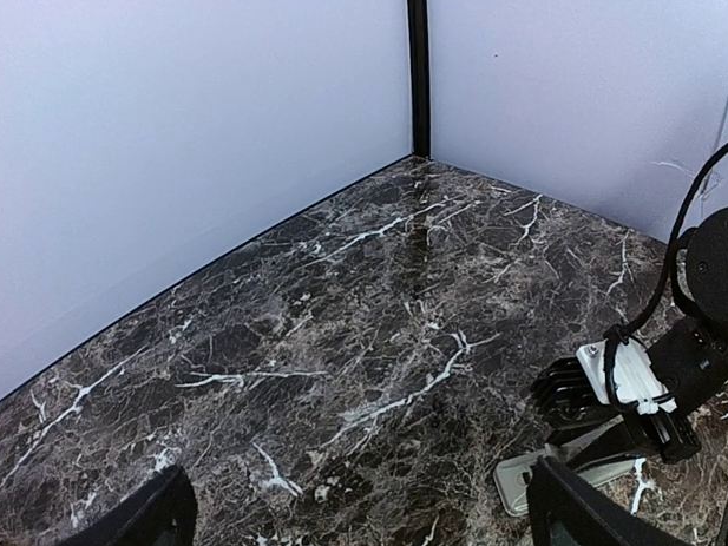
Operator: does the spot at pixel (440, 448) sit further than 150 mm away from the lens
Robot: yes
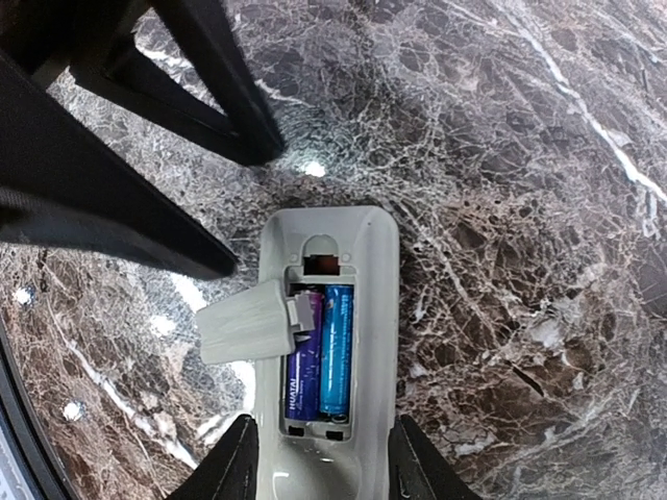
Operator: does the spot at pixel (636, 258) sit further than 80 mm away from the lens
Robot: yes
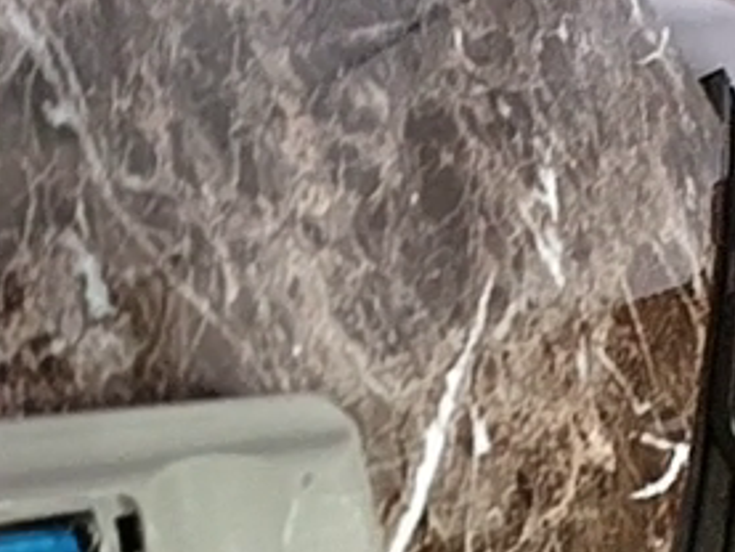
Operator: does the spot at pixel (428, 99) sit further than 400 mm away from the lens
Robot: no
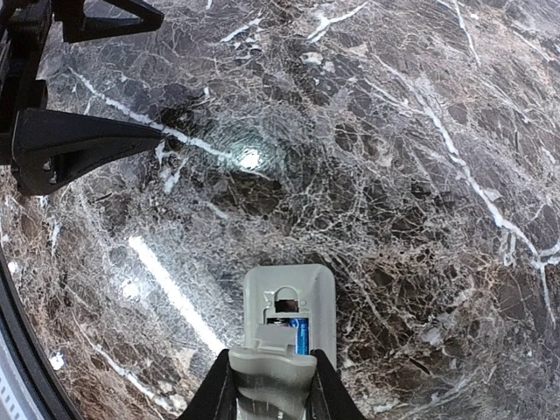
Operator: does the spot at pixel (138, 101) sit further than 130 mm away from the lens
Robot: yes
